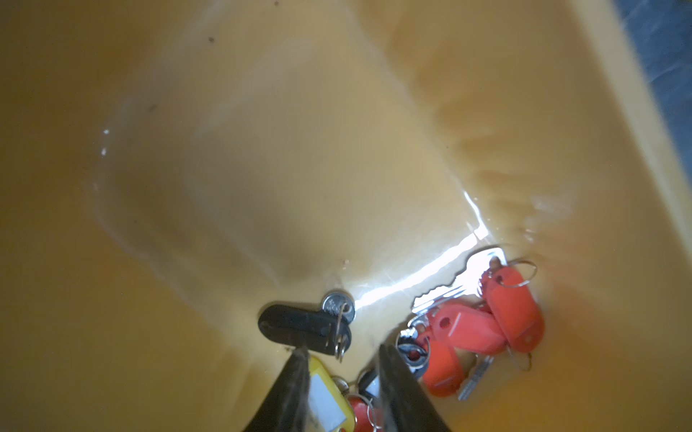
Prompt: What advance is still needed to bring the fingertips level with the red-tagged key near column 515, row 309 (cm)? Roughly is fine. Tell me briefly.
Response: 3 cm forward.

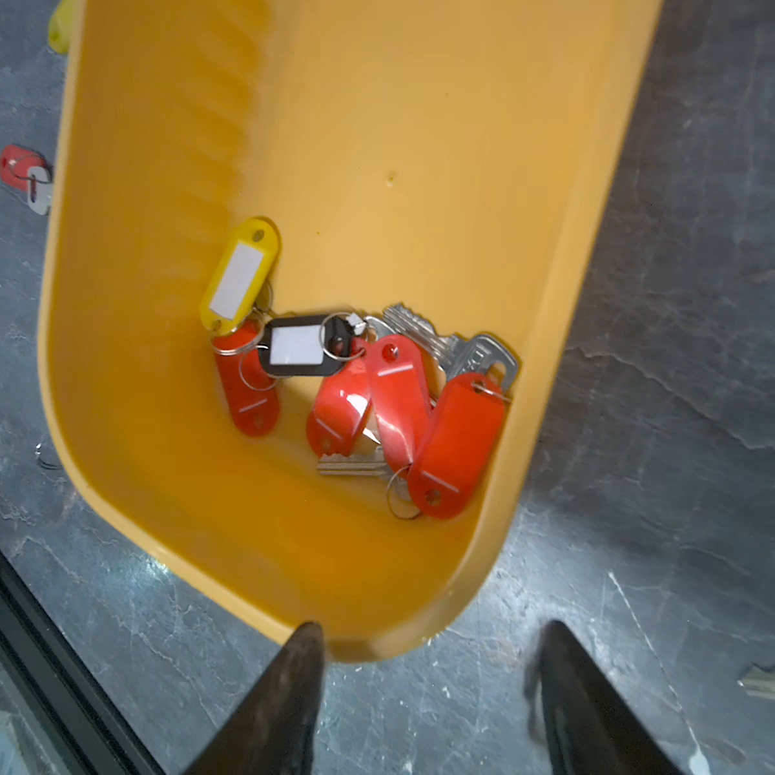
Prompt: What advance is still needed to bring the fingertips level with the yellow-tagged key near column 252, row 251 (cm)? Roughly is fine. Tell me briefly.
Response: 12 cm forward.

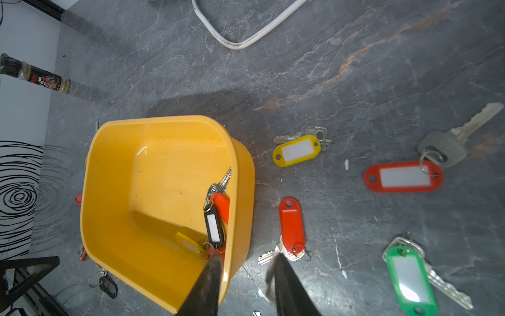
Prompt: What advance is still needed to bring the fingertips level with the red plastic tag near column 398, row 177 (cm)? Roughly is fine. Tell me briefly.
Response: 6 cm forward.

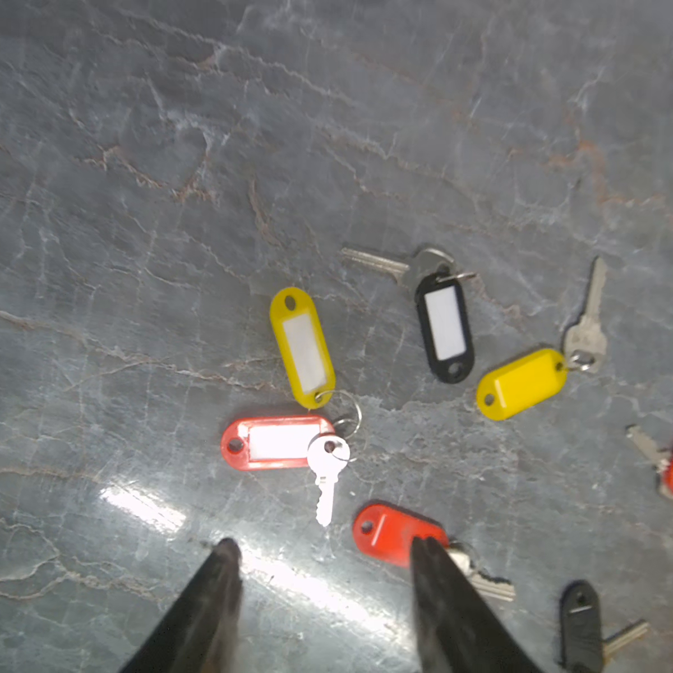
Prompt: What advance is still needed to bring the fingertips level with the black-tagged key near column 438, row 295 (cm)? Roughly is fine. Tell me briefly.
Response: 10 cm forward.

